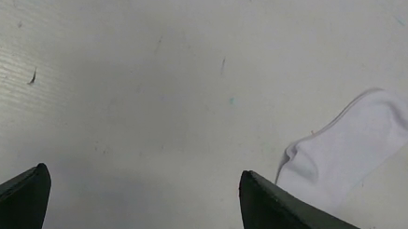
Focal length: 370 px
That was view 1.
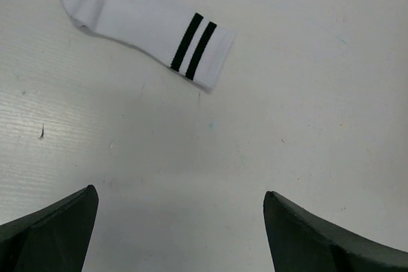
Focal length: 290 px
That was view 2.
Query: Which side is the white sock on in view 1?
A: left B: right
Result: B
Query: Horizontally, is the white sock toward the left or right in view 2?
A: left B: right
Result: A
